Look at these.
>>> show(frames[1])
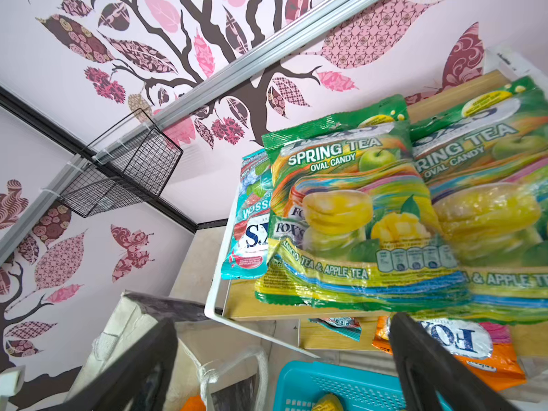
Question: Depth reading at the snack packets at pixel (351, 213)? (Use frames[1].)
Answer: 15.6 centimetres

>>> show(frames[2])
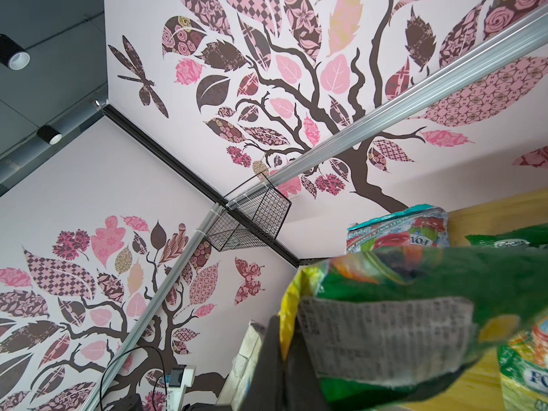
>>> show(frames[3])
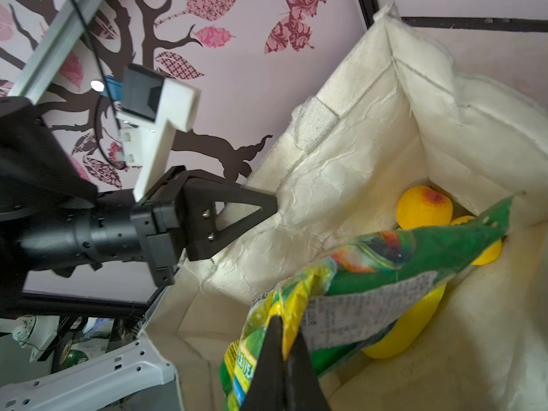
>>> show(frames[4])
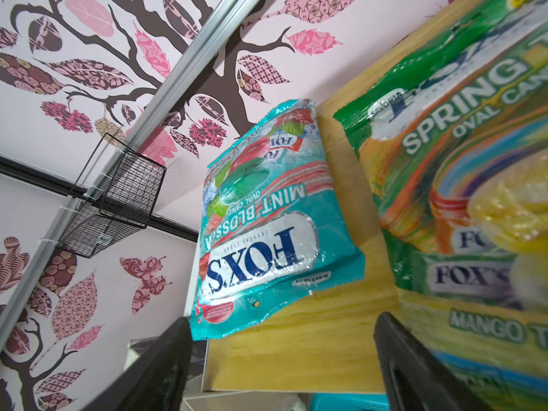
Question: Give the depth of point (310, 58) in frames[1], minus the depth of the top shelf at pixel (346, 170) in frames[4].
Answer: 24.9 centimetres

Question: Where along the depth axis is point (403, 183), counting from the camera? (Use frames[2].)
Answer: 52.0 centimetres

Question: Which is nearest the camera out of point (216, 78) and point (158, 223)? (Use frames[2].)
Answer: Point (216, 78)

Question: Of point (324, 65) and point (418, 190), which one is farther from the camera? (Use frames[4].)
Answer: Point (324, 65)

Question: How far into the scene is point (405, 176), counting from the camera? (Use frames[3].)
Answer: 27.3 centimetres

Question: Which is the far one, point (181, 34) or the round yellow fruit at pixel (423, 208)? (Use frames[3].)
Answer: Point (181, 34)

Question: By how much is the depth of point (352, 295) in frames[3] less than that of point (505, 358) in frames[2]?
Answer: 6.9 centimetres

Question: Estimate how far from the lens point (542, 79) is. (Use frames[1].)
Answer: 15.3 centimetres

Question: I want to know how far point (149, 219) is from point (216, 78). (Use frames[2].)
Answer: 54.3 centimetres

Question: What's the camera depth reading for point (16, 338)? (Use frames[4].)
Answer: 58.8 centimetres

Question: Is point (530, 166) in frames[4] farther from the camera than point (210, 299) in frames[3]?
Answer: No

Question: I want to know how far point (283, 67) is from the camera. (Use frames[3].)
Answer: 56.0 centimetres

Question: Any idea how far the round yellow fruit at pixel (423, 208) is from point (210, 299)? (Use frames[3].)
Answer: 27.3 centimetres

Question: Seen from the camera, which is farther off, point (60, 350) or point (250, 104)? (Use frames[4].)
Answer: Point (60, 350)

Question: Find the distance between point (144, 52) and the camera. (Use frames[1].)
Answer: 45.3 centimetres

